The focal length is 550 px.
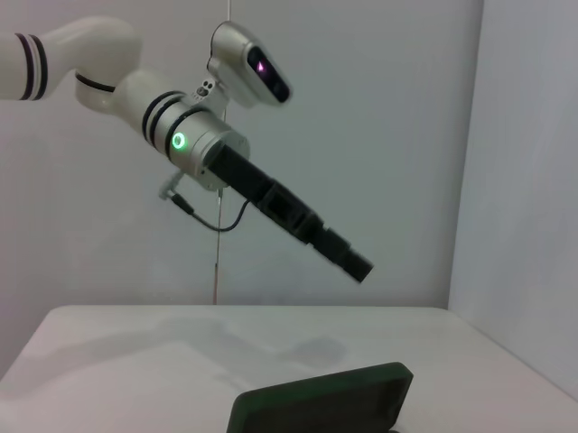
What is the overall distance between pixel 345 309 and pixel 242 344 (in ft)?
0.69

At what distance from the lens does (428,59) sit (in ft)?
2.64

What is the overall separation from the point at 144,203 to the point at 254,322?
0.23m

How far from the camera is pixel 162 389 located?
0.56 metres

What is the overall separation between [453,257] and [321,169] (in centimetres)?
26.4

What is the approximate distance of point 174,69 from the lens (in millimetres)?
741

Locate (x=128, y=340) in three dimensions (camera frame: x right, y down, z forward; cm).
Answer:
(-20.2, 14.9, 66.9)

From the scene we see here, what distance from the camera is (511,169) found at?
728mm

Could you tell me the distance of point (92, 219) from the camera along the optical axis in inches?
30.07

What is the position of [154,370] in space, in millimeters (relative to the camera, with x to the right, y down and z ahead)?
(-153, 167, 603)

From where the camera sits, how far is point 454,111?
830mm

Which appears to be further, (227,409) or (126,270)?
(126,270)

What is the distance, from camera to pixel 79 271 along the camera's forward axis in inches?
30.61

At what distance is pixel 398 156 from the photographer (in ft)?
2.72

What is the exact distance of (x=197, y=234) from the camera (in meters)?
0.80

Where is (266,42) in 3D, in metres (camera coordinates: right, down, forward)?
(-0.039, -0.242, 0.757)

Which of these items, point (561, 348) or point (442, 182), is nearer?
point (561, 348)

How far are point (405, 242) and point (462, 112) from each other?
0.22m

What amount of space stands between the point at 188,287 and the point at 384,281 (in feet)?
1.00

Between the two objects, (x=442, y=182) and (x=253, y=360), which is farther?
(x=442, y=182)

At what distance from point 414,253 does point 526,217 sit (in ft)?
0.68
